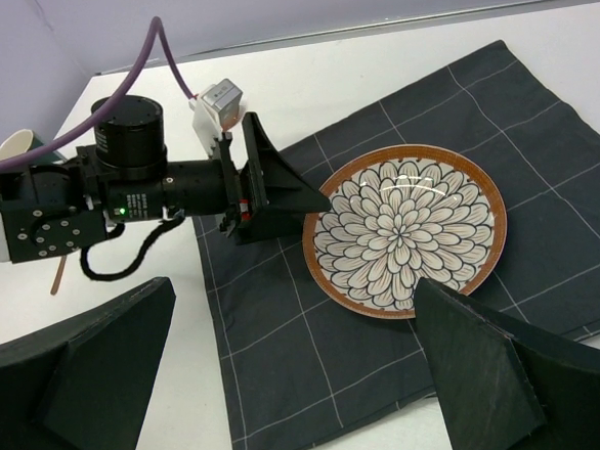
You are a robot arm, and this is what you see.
the plate located at (402,228) → the cloth located at (305,361) length (meters) ... 0.175
the surface at (471,165) distance from viewpoint (meters) ... 0.423
the cloth located at (305,361) camera depth (meters) ... 0.409
the plate located at (402,228) z distance from camera (meters) ... 0.442
the surface at (550,28) vs the surface at (581,212) farther ... surface at (550,28)
